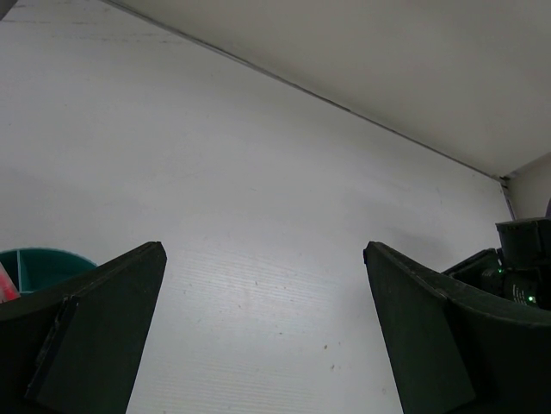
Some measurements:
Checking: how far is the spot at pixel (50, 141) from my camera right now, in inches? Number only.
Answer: 16.6
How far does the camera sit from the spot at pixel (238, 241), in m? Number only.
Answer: 0.478
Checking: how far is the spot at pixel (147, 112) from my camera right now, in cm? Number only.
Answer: 50.4
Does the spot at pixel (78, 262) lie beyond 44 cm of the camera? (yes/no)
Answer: No
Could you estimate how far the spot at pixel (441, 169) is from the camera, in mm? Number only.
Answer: 798
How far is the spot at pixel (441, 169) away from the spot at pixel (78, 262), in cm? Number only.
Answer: 77.0
